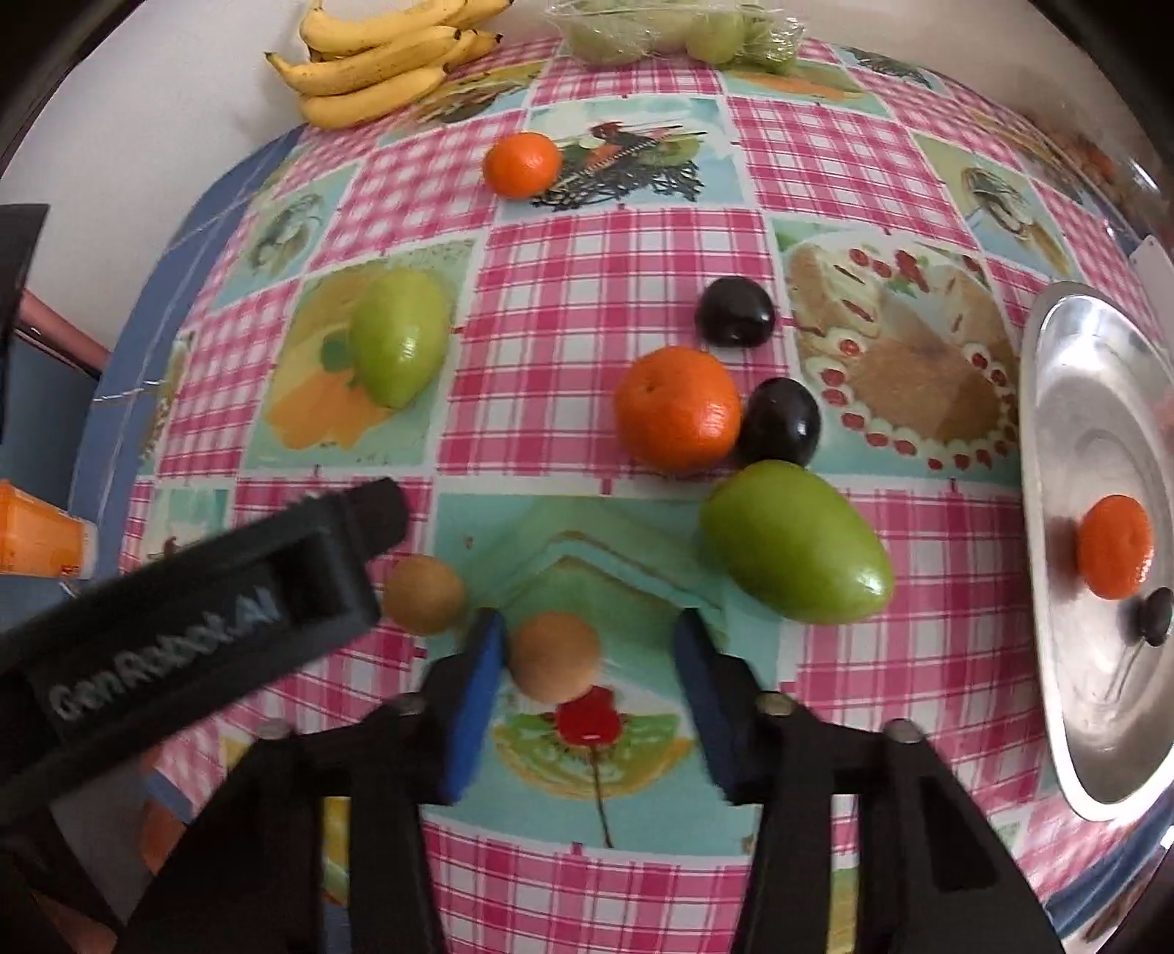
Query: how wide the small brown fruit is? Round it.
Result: 1 inch.
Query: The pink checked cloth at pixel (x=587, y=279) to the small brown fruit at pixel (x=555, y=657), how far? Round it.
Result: 5 inches.
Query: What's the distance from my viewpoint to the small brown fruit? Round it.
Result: 4 inches.
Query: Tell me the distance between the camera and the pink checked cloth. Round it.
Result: 6 inches.
